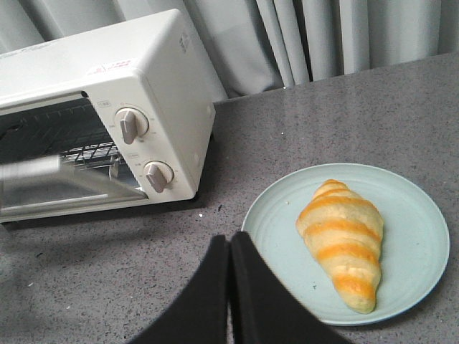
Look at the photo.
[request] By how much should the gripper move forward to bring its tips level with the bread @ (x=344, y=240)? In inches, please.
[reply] 7.2 inches.
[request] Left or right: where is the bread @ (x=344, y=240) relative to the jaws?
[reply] Right.
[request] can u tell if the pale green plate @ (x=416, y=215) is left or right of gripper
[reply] Right.
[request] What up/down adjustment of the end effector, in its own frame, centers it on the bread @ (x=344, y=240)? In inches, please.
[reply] Down: 4.4 inches.
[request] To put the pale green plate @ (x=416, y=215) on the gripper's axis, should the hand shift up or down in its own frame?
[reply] Down.
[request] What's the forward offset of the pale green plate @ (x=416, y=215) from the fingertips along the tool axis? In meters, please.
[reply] 0.225 meters.
